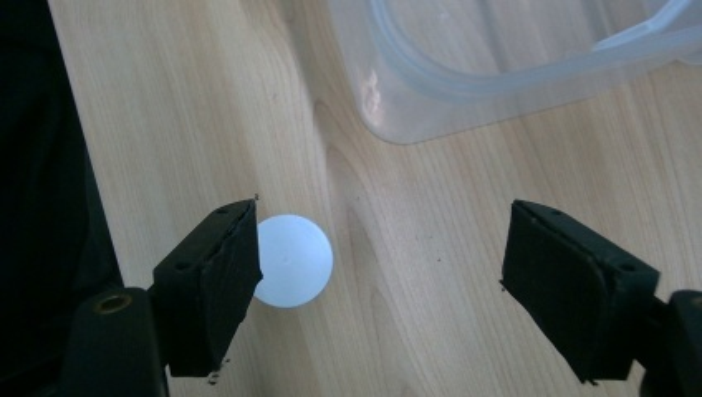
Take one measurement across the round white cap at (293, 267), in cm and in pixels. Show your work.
Actual size ≈ 3.9 cm
Edge pixels: (291, 306), (298, 215)
Size in pixels = √((298 - 291)² + (306 - 215)²) = 91 px
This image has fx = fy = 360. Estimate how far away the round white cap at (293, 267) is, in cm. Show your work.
Depth = focal length × actual size / size in pixels = 360 × 3.9 / 91 = 15.4 cm
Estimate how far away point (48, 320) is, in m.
0.306
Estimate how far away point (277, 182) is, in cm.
21.1
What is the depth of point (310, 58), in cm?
21.9
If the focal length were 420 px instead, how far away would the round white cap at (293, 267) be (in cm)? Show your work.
Depth = focal length × actual size / size in pixels = 420 × 3.9 / 91 = 18.0 cm
